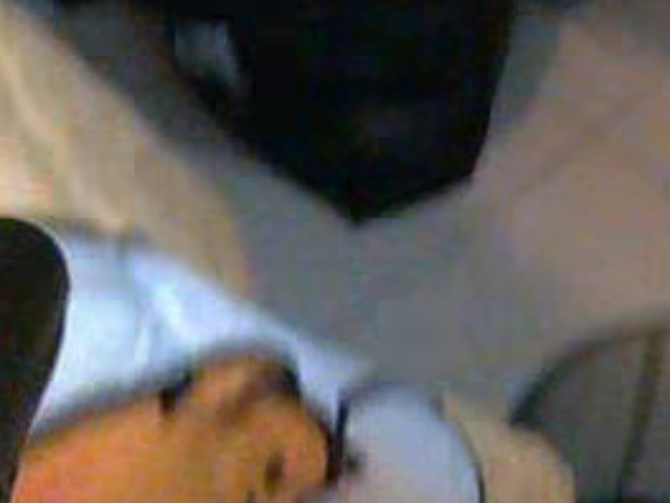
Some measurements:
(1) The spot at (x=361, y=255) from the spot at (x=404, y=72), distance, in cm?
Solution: 16.1cm
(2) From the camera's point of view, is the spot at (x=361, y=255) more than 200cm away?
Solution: no
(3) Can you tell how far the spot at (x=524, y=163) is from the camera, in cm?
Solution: Around 93.3cm.
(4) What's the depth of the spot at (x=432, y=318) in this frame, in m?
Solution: About 0.858m.
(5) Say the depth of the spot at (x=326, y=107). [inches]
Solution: 34.3in from the camera.
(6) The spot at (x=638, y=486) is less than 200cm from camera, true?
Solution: yes
